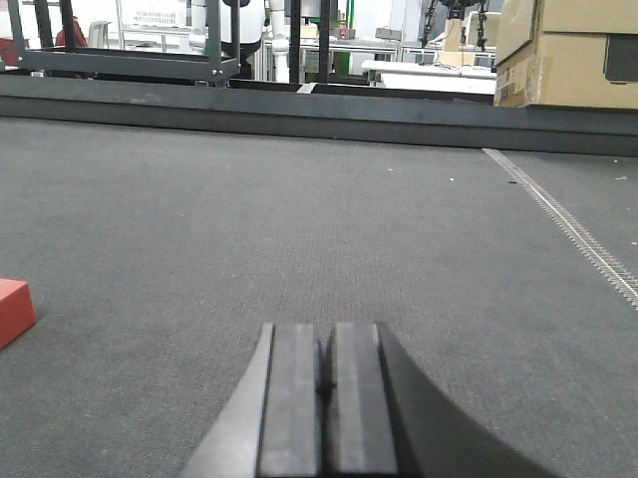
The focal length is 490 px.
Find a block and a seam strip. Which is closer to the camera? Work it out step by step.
Block: pixel (12, 308), depth: about 33.2 cm
Seam strip: pixel (568, 224), depth: about 58.6 cm
Compare the depths: 33.2 < 58.6
Closer: block
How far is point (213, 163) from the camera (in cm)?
74.9
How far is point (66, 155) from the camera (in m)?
0.744
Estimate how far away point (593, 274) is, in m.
0.469
